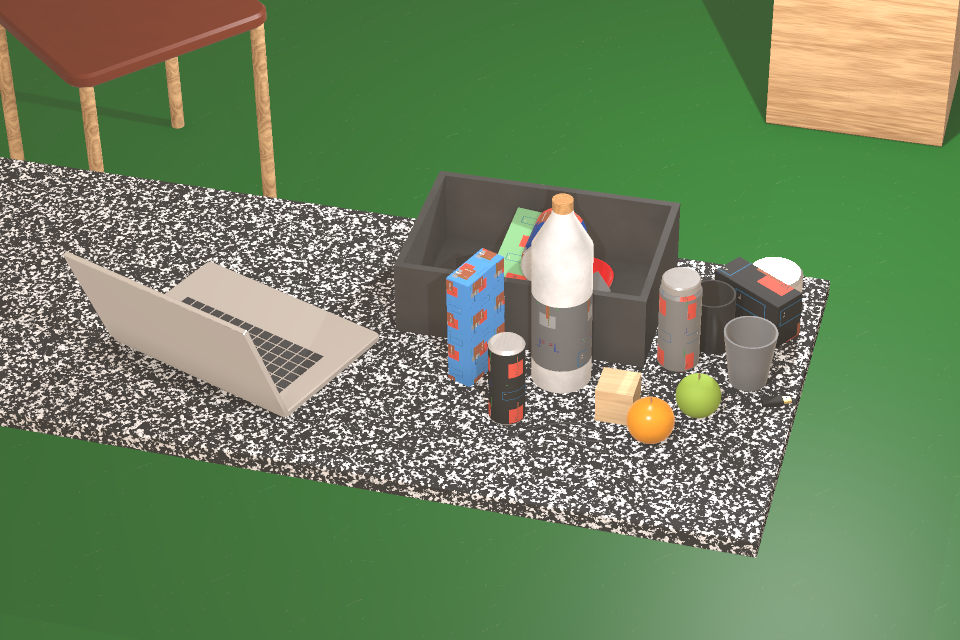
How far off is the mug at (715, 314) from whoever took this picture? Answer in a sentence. The camera is separated from the mug at (715, 314) by 3.61 m.
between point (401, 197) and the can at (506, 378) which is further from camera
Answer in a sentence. Seen from the camera, of point (401, 197) and the can at (506, 378) the further one is point (401, 197).
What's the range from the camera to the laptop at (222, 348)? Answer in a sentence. The laptop at (222, 348) appears at a camera distance of 3.47 m.
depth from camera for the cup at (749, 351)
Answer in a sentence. The camera sees the cup at (749, 351) at a depth of 3.53 m.
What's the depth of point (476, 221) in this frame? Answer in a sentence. Point (476, 221) lies at roughly 3.87 m from the camera.
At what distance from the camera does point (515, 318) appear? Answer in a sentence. The z-distance from the camera to point (515, 318) is 3.64 m.
